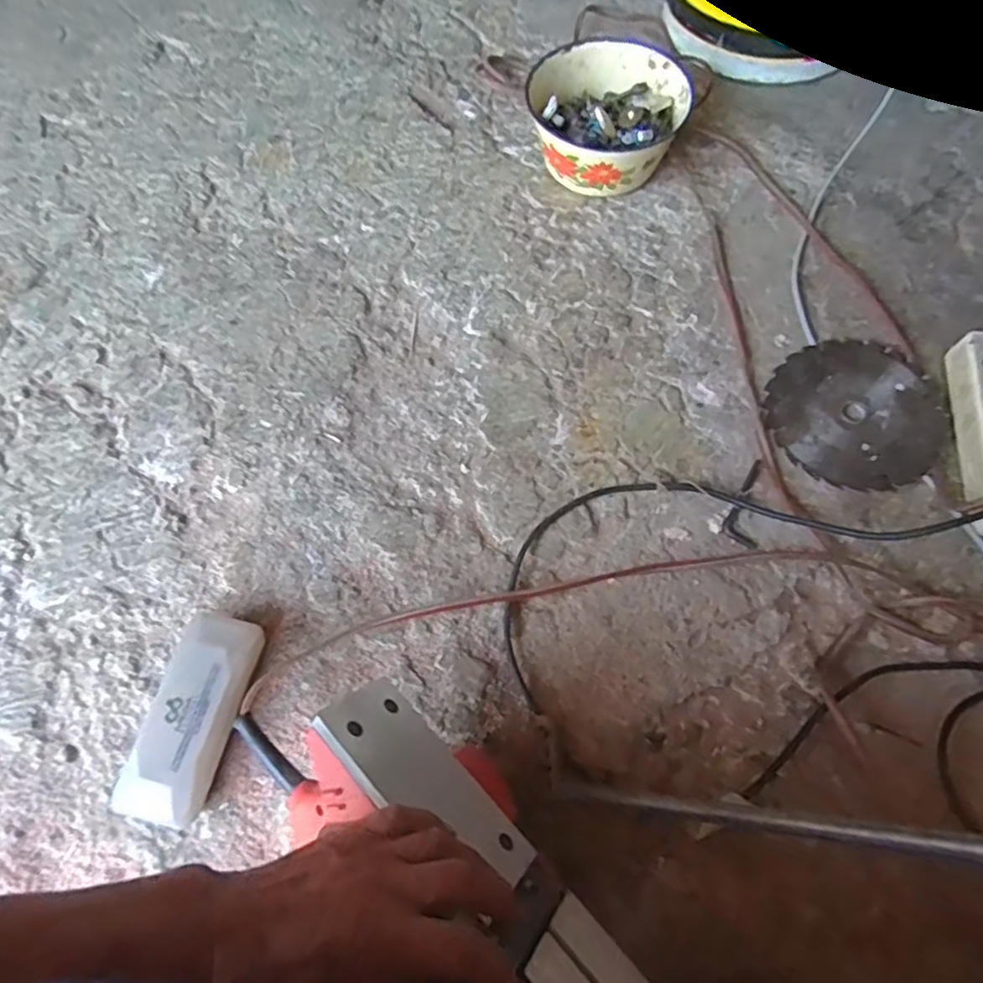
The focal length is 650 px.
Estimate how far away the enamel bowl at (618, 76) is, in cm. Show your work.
Endpoints: (525, 102), (695, 102)
True span ≈ 20.1 cm
Apparent span = 695 - 525 = 170 px
Distance from the camera = focal length * true span / apparent span = 650 * 20.1 / 170 = 76.9 cm
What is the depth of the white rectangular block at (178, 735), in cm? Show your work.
Endpoints: (228, 616), (150, 824)
True span ≈ 17.7 cm
Apparent span = sqrt((228 - 150)^2 + (824 - 616)^2) = 222 px
Distance from the camera = focal length * true span / apparent span = 650 * 17.7 / 222 = 51.8 cm
